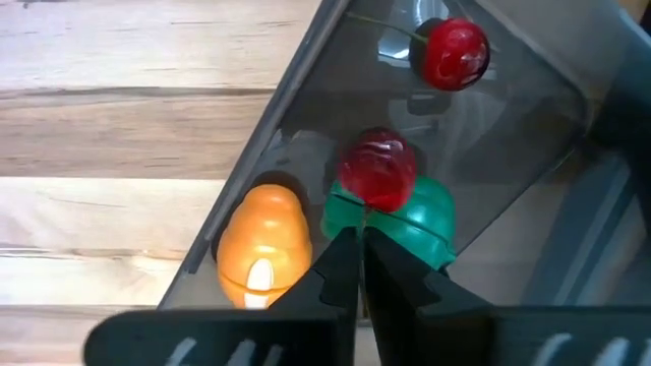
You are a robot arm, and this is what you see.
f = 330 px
Planning a pinch grasp on the dark red wrinkled fruit at (x=378, y=163): how wide is it (centimeters)?
In reality, the dark red wrinkled fruit at (x=378, y=163) is 2.7 cm wide.

i need the depth for the dark red wrinkled fruit at (x=378, y=163)
Measure in centimeters.
The camera is separated from the dark red wrinkled fruit at (x=378, y=163) by 11.3 cm.

